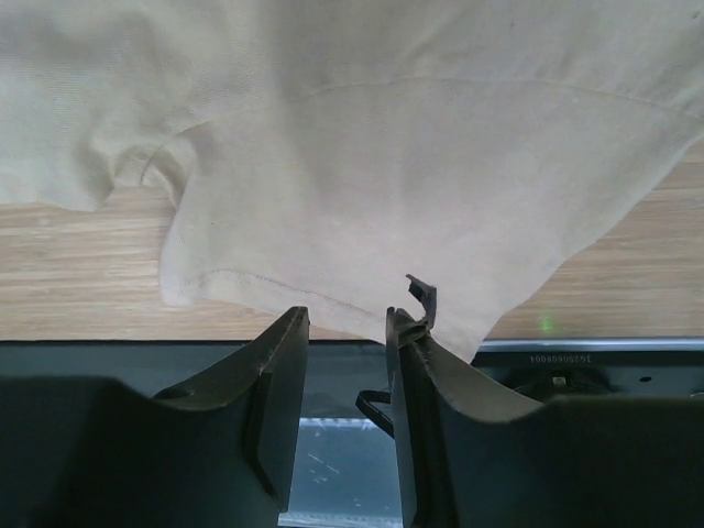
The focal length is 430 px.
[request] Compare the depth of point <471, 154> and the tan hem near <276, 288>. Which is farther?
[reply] The tan hem near <276, 288>
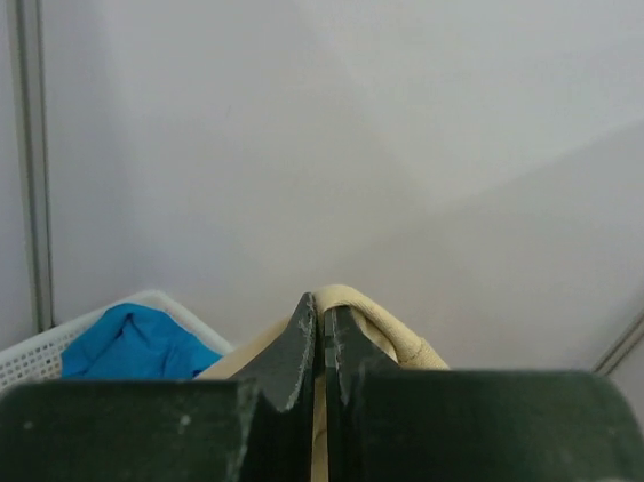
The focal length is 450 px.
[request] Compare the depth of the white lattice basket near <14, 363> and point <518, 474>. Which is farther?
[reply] The white lattice basket near <14, 363>
